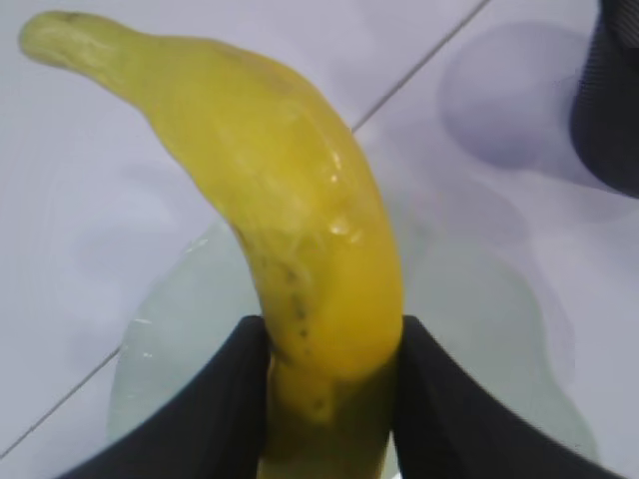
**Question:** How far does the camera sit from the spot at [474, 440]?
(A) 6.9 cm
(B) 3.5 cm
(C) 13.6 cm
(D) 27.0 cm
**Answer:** A

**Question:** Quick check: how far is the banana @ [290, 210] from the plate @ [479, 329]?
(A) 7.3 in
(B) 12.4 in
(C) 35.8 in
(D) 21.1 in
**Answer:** A

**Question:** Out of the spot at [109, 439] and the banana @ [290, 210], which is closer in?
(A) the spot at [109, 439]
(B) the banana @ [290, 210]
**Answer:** B

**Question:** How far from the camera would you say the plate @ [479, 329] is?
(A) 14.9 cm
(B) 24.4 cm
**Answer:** B

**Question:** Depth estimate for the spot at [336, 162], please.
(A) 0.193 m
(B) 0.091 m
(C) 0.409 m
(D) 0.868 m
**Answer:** B

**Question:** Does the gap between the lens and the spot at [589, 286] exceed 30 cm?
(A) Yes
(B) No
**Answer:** B

